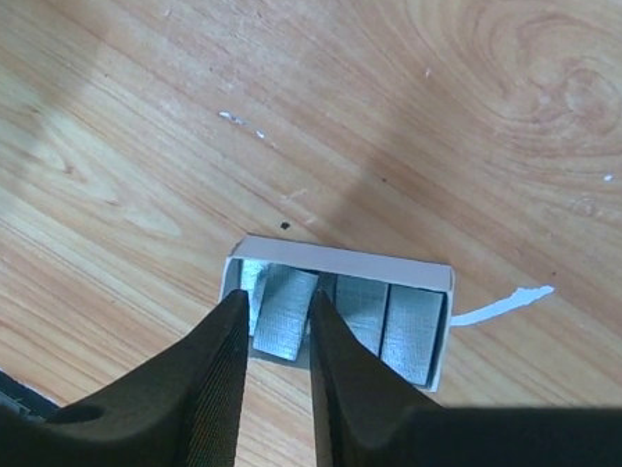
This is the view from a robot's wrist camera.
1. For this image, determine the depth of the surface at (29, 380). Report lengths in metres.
Around 0.196 metres.
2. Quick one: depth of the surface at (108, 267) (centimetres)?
It's roughly 17.3 centimetres from the lens.
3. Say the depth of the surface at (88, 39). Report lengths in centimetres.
About 14.8 centimetres from the camera.
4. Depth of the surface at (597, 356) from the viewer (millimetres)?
Close to 154 millimetres.
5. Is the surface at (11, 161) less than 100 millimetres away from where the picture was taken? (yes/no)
no
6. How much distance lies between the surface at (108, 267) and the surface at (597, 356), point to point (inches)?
It's about 5.3 inches.
